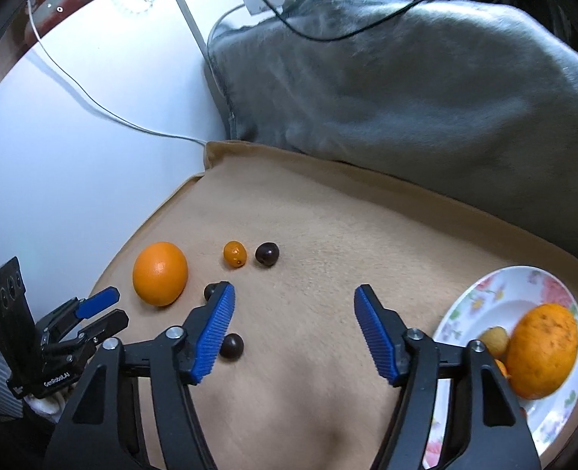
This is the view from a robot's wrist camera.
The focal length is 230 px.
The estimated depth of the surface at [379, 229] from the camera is 21.1 centimetres.
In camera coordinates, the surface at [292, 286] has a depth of 21.0 centimetres.
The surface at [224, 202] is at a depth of 31.0 centimetres.
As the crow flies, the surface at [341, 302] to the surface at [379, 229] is 7.9 centimetres.
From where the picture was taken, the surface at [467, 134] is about 12.1 centimetres away.
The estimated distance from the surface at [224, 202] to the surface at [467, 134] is 29.0 centimetres.
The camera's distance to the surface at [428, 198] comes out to 19.6 centimetres.
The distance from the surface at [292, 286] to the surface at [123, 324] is 15.9 centimetres.
